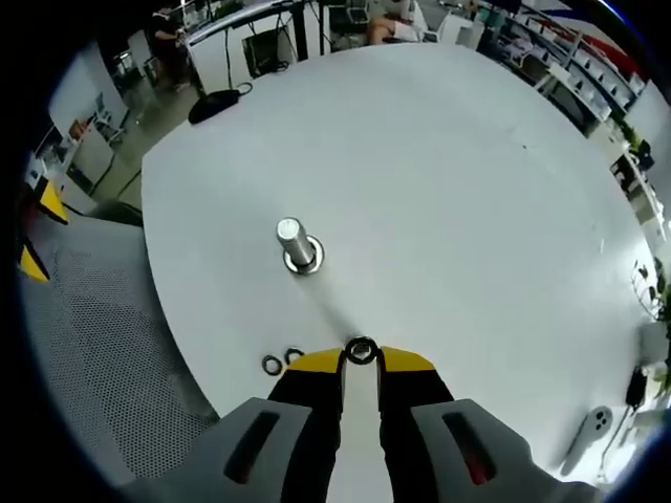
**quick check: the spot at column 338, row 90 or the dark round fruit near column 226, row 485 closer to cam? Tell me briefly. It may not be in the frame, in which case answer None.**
None

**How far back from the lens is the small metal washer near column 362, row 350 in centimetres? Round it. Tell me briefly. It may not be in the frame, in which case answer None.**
I'd estimate 12cm.

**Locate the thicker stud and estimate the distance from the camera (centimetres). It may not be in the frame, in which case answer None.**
column 299, row 242, 15cm

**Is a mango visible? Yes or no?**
No.

